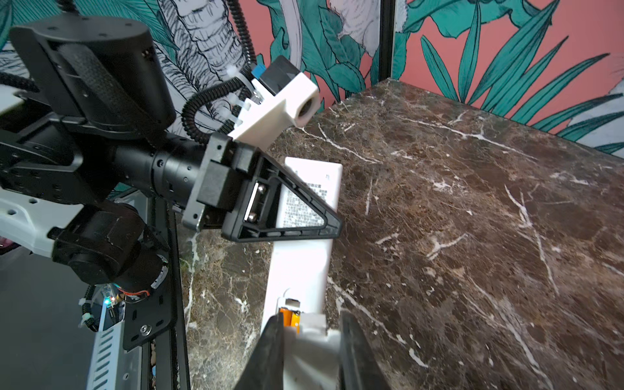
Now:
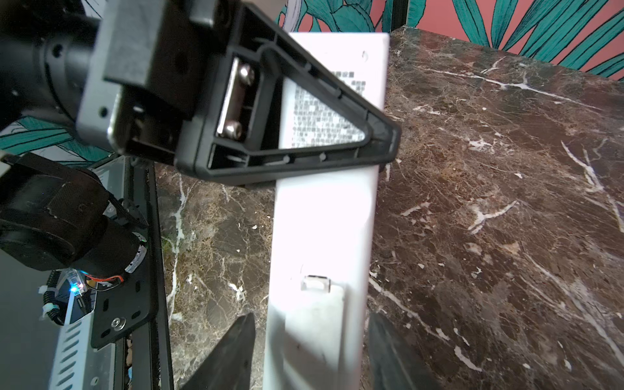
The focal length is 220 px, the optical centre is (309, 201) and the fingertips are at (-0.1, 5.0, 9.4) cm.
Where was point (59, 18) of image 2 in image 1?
[163, 143]
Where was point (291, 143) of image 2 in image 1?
[283, 221]
